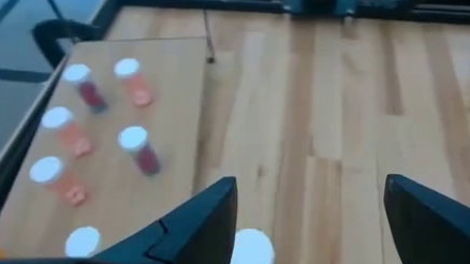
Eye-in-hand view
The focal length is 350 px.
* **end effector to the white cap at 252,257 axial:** 15.8 cm
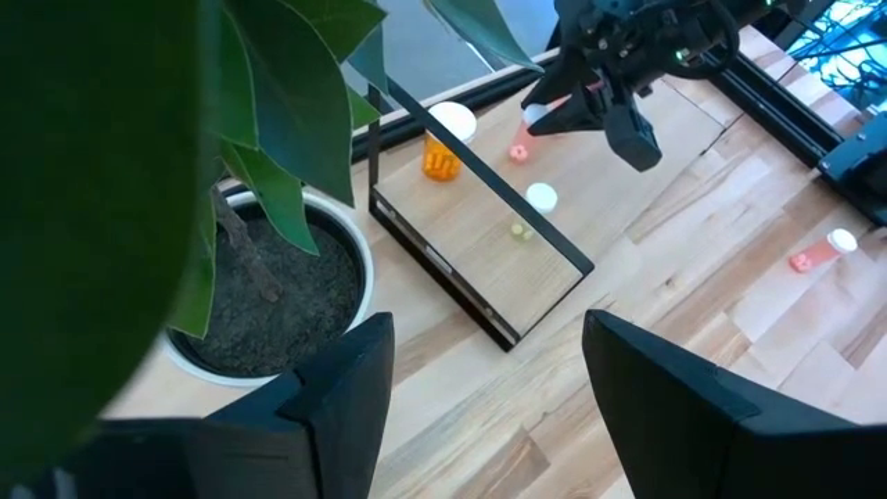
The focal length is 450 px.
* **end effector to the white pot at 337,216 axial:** 20.2 cm
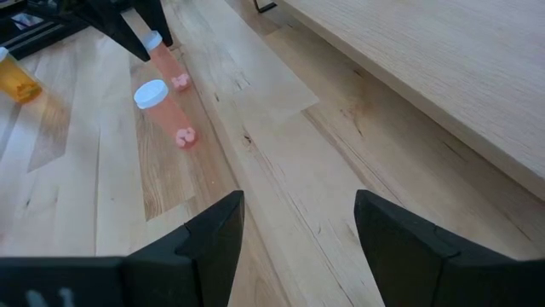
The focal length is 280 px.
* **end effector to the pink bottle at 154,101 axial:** 12.1 cm
